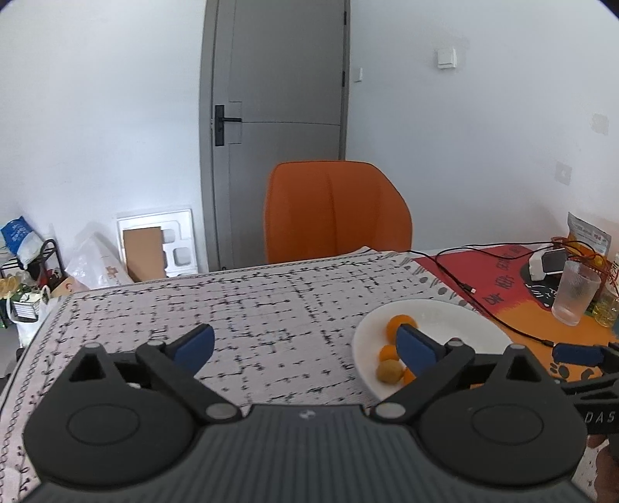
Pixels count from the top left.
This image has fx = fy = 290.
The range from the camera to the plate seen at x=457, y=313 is 34.4 cm.
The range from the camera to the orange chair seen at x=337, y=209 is 83.5 cm.
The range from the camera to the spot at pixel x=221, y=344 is 32.4 cm.
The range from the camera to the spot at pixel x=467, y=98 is 81.5 cm.
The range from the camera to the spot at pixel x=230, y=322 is 36.5 cm.
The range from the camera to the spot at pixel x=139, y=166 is 135.4 cm.
